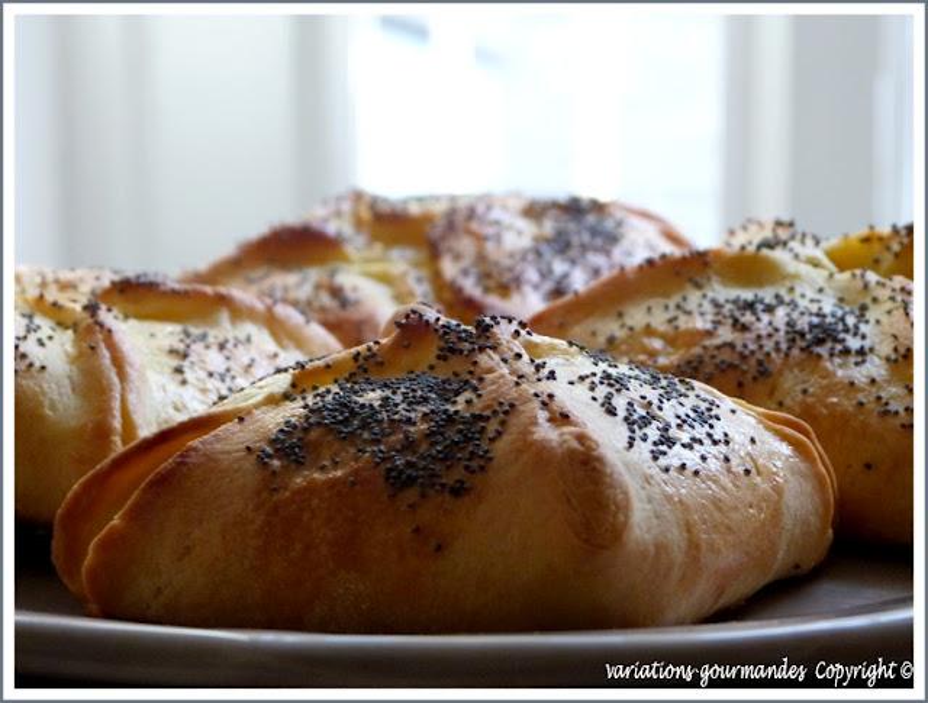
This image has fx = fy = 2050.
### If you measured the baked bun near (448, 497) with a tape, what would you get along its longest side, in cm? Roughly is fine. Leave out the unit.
11

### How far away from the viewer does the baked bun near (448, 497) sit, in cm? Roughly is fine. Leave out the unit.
29

